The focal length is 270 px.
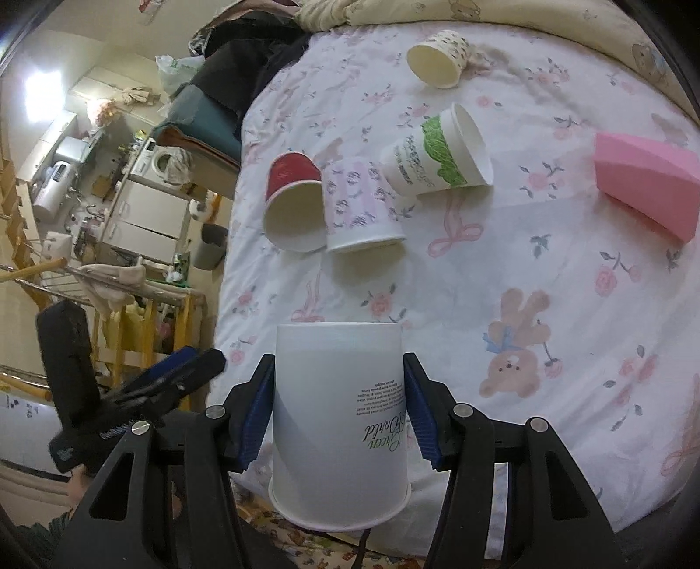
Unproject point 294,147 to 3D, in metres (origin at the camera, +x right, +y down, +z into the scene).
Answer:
(-0.075, -0.238, 0.398)

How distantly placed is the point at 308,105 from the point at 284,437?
499 millimetres

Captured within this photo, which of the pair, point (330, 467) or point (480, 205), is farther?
point (480, 205)

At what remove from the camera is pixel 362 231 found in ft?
0.647

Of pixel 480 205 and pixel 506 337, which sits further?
pixel 480 205

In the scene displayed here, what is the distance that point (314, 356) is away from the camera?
0.303 feet

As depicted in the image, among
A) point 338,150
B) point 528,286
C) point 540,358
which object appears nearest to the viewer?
point 540,358

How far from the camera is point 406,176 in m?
0.205

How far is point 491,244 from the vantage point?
0.612ft

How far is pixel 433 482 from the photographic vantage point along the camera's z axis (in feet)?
0.499

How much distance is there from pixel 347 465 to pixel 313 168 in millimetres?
294

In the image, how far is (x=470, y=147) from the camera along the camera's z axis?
174mm

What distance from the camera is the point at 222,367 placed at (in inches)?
6.62

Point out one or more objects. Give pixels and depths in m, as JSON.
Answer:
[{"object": "white paper cup", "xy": [339, 420], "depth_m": 0.087}]

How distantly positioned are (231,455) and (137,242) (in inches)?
103.50

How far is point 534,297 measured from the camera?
0.156 meters

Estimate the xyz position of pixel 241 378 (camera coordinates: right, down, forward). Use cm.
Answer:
(-12.2, 10.9, 30.8)

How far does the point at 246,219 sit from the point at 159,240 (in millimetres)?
2334
